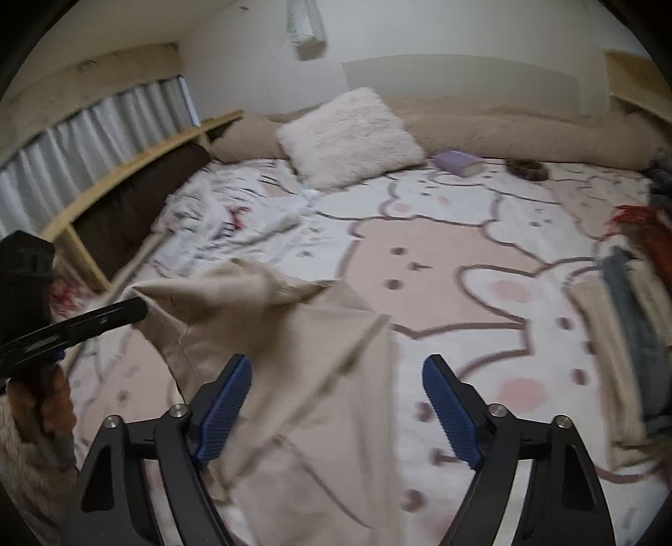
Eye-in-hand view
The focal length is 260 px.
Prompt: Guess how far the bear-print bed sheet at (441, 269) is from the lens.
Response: Approximately 39.2 cm

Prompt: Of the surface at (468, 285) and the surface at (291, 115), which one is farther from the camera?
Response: The surface at (291, 115)

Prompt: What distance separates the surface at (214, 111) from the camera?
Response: Approximately 107.0 cm

